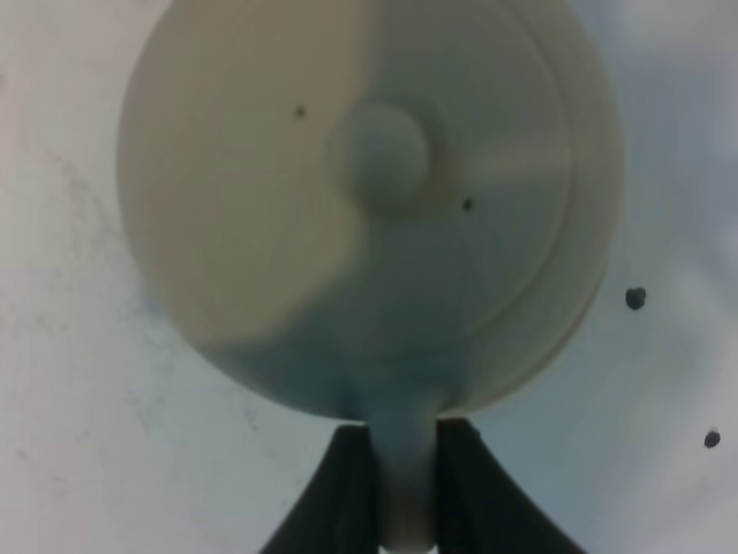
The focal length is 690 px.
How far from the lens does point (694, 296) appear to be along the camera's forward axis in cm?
23.6

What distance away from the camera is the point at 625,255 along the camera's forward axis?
0.224 m

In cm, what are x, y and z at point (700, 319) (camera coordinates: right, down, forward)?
(11.4, 1.3, 24.0)

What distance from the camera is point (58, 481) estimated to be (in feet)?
0.649

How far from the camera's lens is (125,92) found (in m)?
0.169

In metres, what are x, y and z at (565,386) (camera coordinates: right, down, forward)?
(0.067, 0.035, 0.235)

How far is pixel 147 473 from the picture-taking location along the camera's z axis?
0.670 feet

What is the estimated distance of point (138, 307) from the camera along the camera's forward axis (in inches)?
7.39

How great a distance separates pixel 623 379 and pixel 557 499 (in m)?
0.049

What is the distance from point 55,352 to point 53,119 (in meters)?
0.060

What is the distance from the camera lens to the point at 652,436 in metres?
0.252

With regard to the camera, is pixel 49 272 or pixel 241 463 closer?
pixel 49 272

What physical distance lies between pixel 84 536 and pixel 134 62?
0.134 metres

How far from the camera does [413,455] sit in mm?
105

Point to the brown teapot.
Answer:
[369,231]

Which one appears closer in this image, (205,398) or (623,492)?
(205,398)

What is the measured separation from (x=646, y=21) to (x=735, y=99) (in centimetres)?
4.1

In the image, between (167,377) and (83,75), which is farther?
(167,377)
